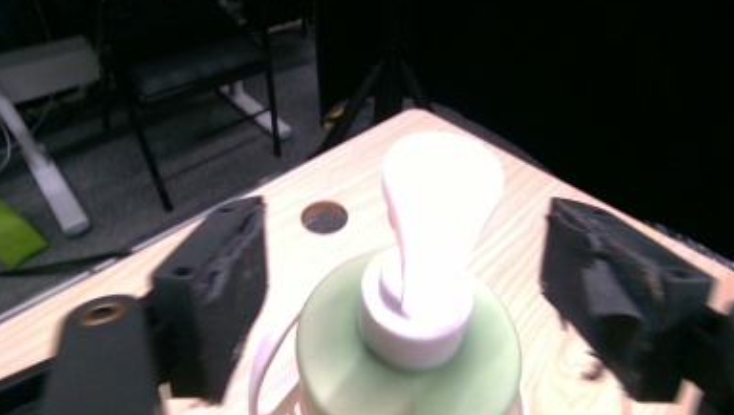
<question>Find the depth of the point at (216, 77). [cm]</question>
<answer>Approximately 114 cm</answer>
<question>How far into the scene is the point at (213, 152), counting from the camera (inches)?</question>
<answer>Approximately 61 in</answer>
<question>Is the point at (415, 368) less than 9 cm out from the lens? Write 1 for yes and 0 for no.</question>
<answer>0</answer>
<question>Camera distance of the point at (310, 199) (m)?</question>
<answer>Approximately 0.46 m</answer>
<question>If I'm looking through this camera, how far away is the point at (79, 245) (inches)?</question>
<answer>Approximately 47 in</answer>
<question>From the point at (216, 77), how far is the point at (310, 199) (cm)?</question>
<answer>Approximately 84 cm</answer>
